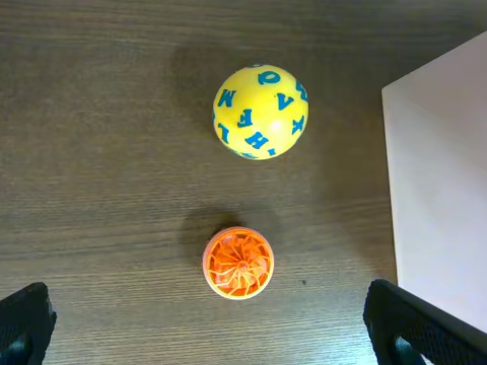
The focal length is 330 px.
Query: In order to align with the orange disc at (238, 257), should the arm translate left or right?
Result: right
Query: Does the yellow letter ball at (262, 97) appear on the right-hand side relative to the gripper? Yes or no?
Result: Yes.
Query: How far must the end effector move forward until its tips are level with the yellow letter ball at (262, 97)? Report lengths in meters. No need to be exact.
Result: 0.14
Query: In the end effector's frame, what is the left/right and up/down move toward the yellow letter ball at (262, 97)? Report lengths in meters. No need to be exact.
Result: right by 0.03, up by 0.03
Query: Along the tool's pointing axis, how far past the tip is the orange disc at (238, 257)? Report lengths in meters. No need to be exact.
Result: 0.12
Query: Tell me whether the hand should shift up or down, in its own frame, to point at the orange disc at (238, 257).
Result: down
